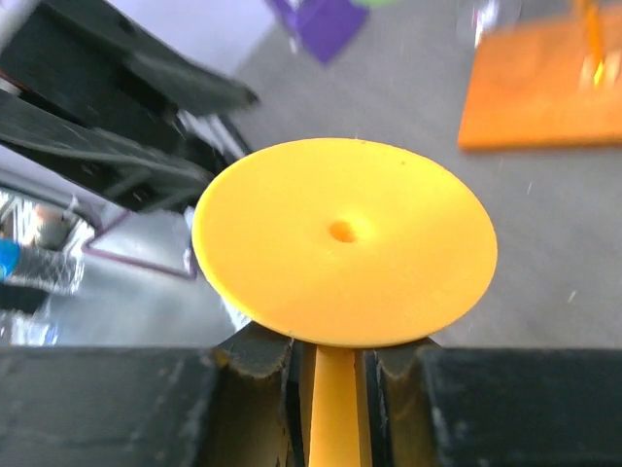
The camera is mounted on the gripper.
[request] Compute the depth of the spot at <381, 37> in camera coordinates. Roughly is fine. Say it as you would aloud.
[reply] twenty inches
[request] Compute the depth of the spot at <487, 70> in camera coordinates. Roughly is fine. Say it as you would aloud.
[reply] fifteen inches
[request] Compute the depth of the spot at <294, 26> in camera coordinates. Roughly is fine. Say it as you would aloud.
[reply] twenty inches
[request] Compute the depth of the spot at <365, 309> in camera coordinates. Roughly is fine. Say it as you would aloud.
[reply] three inches
[request] Compute the depth of the spot at <126, 257> in camera coordinates. Roughly is fine. Say it as you would aloud.
[reply] twenty-seven inches
[request] Compute the depth of the spot at <520, 51> in camera coordinates. Roughly is fine. Say it as you would aloud.
[reply] fourteen inches
[request] How far are the spot at <190, 448> and the spot at <365, 309> from each other? Roughly is fine. Say it as you would aloud.
[reply] two inches
